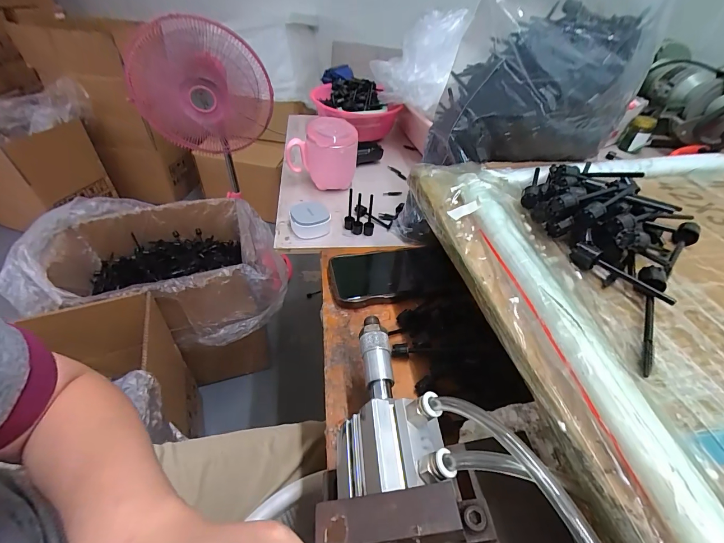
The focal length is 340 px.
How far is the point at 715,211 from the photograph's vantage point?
31.3 centimetres

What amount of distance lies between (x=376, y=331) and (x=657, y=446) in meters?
0.18

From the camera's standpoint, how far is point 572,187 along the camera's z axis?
0.27 m

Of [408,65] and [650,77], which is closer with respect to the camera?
[408,65]

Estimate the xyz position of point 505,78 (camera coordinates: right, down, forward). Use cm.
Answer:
(15.1, -20.4, 35.8)

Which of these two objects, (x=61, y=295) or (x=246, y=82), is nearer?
(x=61, y=295)

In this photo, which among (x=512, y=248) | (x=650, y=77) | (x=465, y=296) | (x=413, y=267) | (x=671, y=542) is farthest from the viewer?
(x=650, y=77)

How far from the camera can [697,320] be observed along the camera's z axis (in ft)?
0.70

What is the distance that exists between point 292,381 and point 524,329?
1.00 meters

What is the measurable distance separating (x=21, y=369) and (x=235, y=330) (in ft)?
2.00

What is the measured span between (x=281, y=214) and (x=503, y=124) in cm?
31.8

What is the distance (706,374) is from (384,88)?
633mm

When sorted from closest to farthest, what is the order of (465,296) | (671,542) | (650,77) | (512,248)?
(671,542)
(512,248)
(465,296)
(650,77)

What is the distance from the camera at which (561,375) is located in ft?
0.57

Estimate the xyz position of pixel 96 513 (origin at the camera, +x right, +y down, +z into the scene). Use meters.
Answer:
(-0.137, 0.125, 0.175)

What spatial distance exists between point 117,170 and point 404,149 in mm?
1466

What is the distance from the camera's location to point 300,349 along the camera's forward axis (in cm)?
112.6

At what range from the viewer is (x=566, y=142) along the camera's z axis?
14.19 inches

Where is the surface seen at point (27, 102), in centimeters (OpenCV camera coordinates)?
(-135.1, -68.1, 137.0)

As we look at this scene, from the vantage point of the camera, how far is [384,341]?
26.9 centimetres

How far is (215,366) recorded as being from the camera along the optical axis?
1064 millimetres

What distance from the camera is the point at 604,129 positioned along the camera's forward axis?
369 millimetres

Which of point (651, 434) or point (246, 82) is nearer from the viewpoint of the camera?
point (651, 434)
